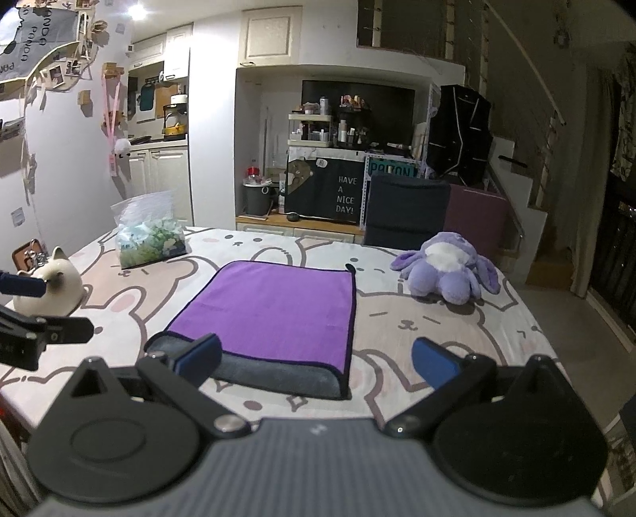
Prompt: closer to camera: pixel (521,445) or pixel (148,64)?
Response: pixel (521,445)

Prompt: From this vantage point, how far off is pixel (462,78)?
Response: 1.56m

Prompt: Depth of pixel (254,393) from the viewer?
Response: 0.35m

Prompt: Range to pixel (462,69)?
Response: 1.53m

